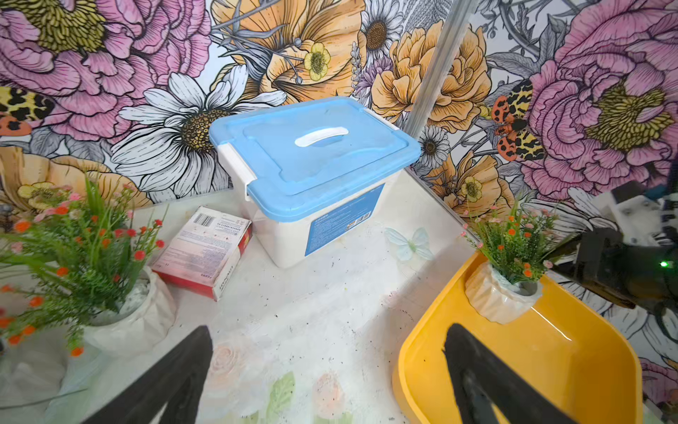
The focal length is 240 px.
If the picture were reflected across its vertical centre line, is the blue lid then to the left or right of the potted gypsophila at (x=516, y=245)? right
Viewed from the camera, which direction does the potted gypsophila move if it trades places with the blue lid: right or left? left
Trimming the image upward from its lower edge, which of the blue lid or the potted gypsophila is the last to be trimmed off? the blue lid
